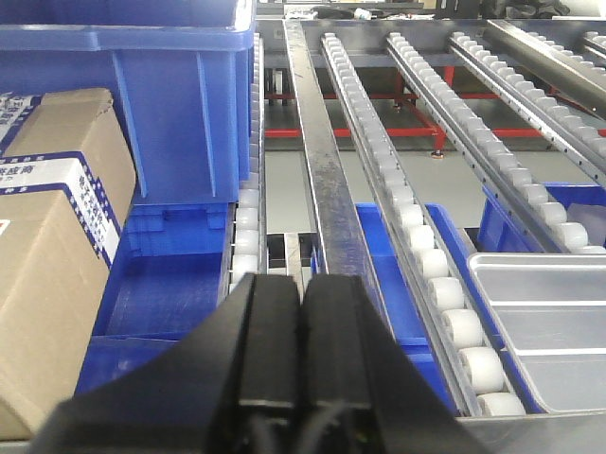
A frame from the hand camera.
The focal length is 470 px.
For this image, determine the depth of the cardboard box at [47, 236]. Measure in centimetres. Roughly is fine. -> 25 cm
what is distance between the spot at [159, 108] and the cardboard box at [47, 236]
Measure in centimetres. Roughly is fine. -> 16 cm
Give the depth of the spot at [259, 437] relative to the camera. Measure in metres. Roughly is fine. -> 0.07 m
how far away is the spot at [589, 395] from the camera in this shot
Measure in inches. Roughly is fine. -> 11 in
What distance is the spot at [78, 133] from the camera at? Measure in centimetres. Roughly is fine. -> 32 cm
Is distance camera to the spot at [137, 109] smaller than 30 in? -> yes
